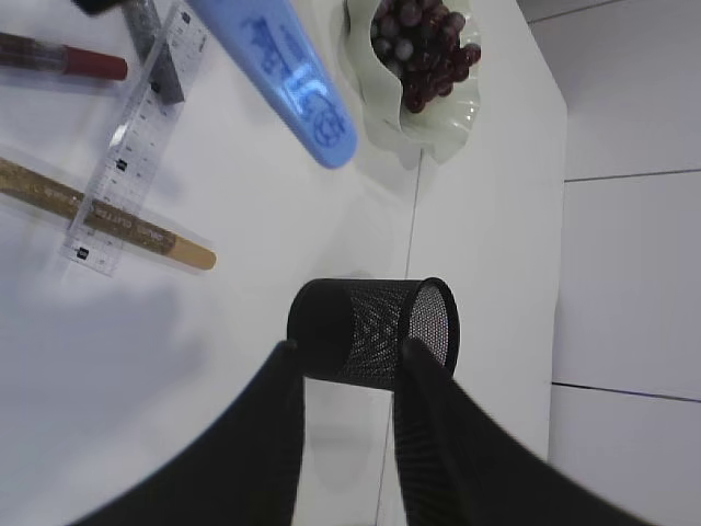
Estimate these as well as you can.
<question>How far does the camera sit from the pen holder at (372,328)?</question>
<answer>14.2 inches</answer>
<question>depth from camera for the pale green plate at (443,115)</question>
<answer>22.7 inches</answer>
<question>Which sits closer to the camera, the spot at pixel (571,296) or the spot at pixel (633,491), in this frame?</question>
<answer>The spot at pixel (633,491)</answer>
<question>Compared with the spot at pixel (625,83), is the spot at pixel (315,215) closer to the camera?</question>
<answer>Yep</answer>
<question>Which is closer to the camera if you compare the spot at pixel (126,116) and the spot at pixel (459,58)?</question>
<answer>The spot at pixel (126,116)</answer>
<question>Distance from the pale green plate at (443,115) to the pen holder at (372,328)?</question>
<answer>11.8 inches</answer>
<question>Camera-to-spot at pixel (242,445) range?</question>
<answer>3.0 inches</answer>
